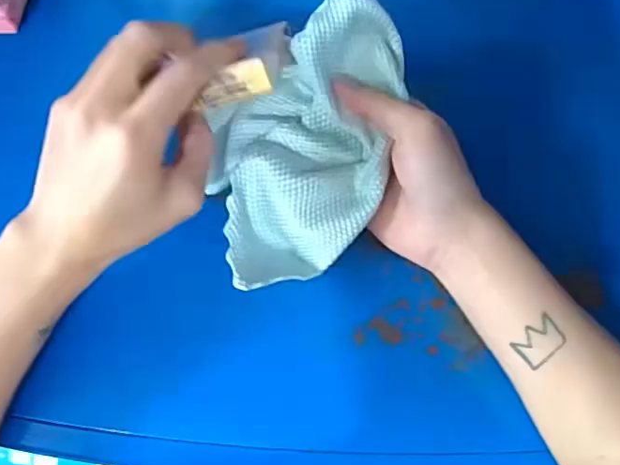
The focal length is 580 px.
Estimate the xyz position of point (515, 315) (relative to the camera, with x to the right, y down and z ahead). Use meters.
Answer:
(0.117, 0.046, 0.311)

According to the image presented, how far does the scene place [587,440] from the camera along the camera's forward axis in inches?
11.49

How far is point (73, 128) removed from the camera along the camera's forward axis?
9.55 inches

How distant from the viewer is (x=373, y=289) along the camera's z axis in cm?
34.7

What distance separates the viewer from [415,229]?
32.7 centimetres

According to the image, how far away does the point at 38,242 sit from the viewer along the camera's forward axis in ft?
0.852

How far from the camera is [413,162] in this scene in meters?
0.306

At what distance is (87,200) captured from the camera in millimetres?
249

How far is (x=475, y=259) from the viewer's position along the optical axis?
1.036 ft

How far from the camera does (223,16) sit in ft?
1.384
